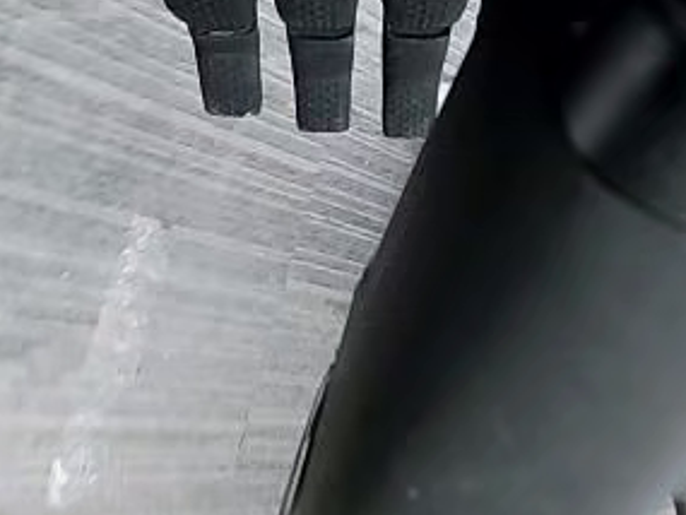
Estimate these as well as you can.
For point 672,39 and point 362,465, which is farther from the camera?
Point 362,465.

For point 328,70 and point 369,453, which is farther from the camera?
Point 328,70.

I want to know how far point 314,249 is from the camera.
About 85.8 centimeters.

So how far away from us is point 357,167 in this picture?
About 87.9 centimeters.

what is distance between point 672,39 and point 357,167
About 84.6 centimeters.

Tell me the distance between the camera and point 398,162.
About 92.6 centimeters.

